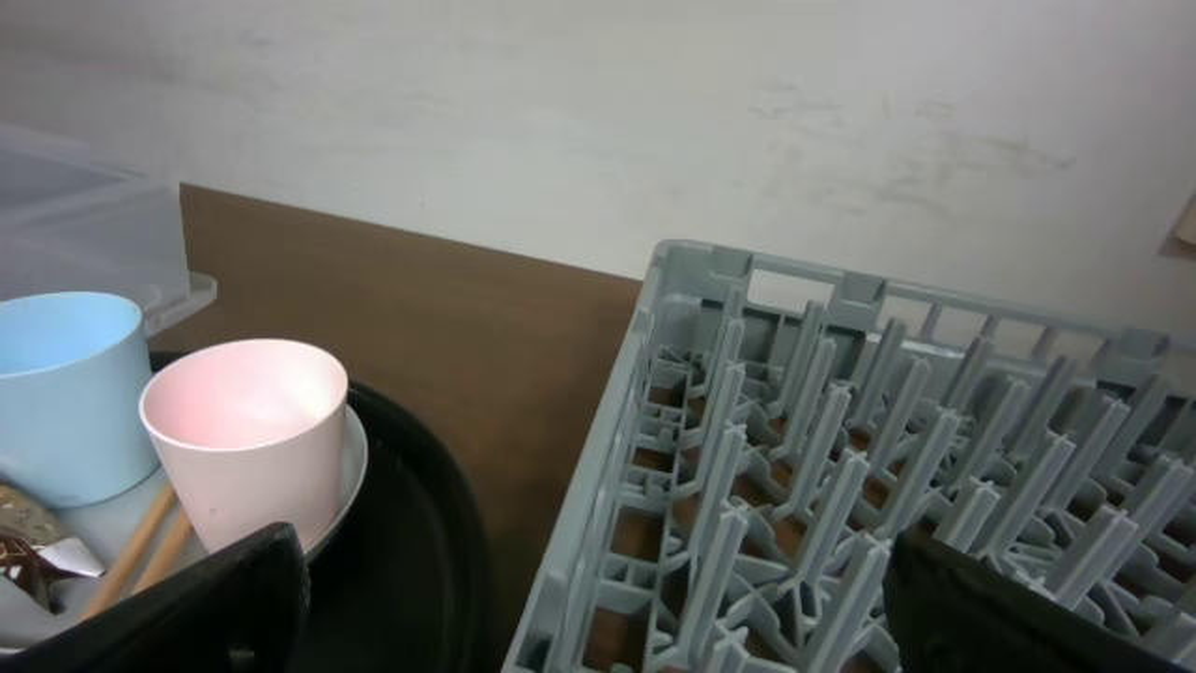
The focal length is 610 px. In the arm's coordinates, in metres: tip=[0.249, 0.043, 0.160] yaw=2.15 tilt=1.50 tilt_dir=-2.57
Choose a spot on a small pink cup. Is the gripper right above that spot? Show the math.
Small pink cup: pixel (243, 404)
Spot straight below the gripper: below the image
Gap right in the image ≈ -0.150 m
Gap up in the image ≈ 0.163 m
Image right, in the arm's axes = (cos(yaw), sin(yaw)) = (cos(2.15), sin(2.15)) = (-0.547, 0.837)
Image up, in the arm's axes = (-sin(yaw), cos(yaw)) = (-0.837, -0.547)
Move = gap right × image right + gap up × image up = -0.150 × (-0.547, 0.837) + 0.163 × (-0.837, -0.547) = (-0.054, -0.215) m
Target = tip + move = (0.249, 0.043) + (-0.054, -0.215) = (0.195, -0.172) m
Distance to move = √((-0.054)² + (-0.215)²) = 0.222 m
Lined up (within 0.02 m)? 0.222 ≥ 0.02, so no
